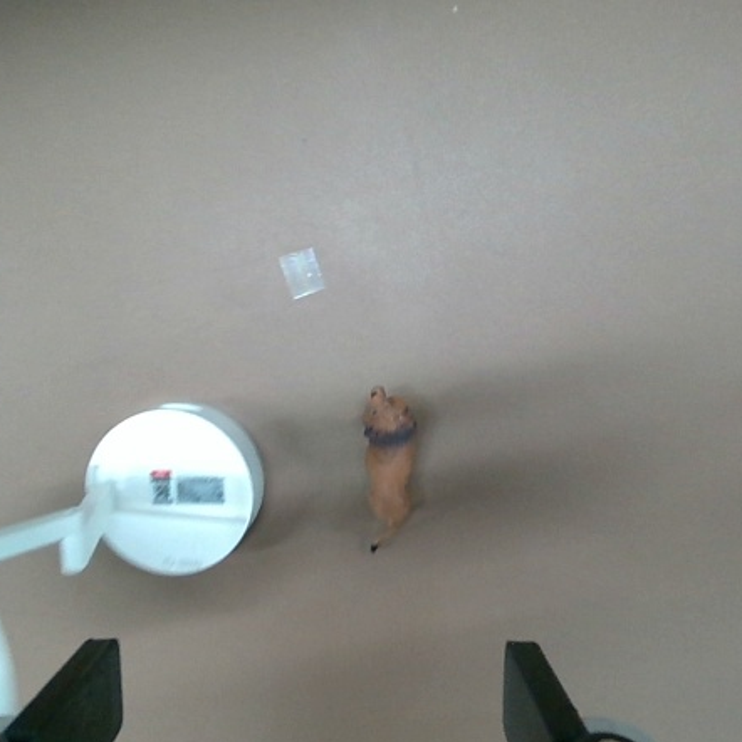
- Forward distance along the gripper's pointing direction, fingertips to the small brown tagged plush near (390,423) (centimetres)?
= 23
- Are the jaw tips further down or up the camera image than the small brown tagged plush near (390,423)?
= down
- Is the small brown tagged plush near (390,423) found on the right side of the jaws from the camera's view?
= yep
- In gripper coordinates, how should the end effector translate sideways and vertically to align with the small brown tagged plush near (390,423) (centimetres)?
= right 3, then up 3
